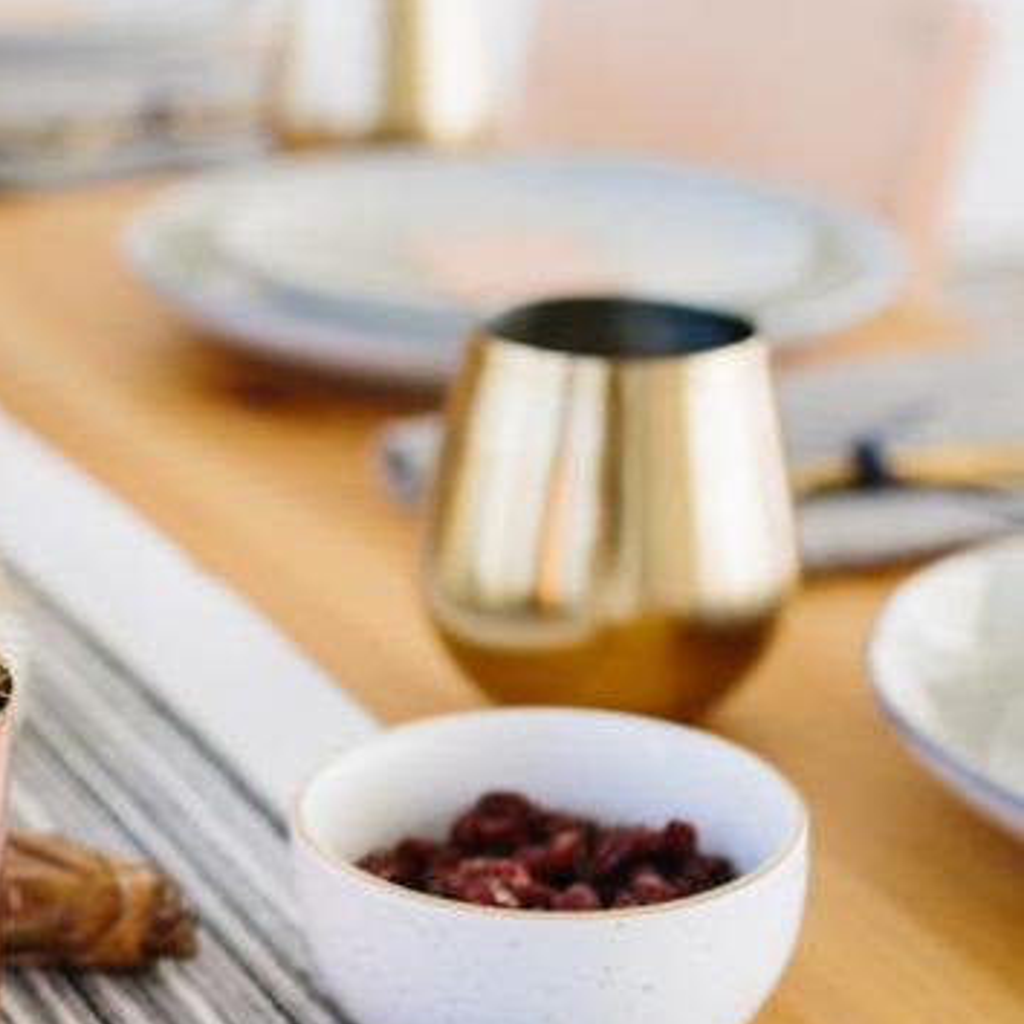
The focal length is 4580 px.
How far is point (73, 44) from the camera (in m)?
1.851
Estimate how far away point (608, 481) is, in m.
1.151
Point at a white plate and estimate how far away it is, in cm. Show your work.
Position in the image: (490, 247)
Edges: (131, 256), (898, 241)
Size in pixels = sqrt((898 - 131)**2 + (256 - 241)**2) = 767 px
Real size ~ 25.3 cm
Distance from the camera = focal length * real size / size in pixels = 4580 * 25.3 / 767 = 151.1 cm
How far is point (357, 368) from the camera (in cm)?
145.5
